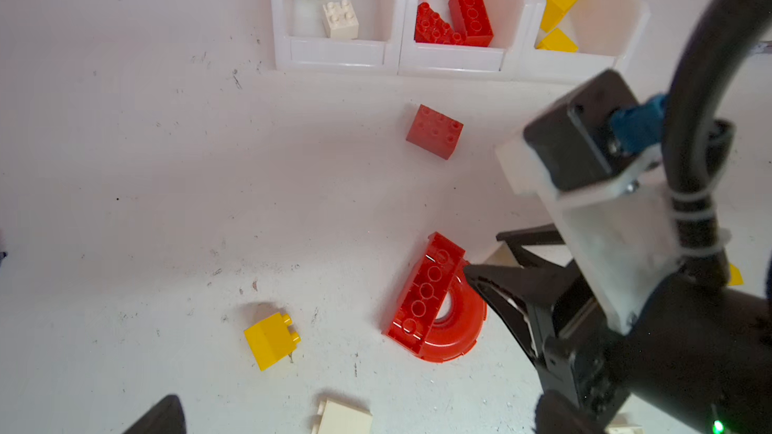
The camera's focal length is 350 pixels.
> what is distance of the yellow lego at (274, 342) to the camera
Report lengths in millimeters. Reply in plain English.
It's 273 mm away.
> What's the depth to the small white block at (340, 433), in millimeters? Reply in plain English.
Somewhere near 270 mm.
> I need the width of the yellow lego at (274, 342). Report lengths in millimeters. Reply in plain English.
32 mm wide.
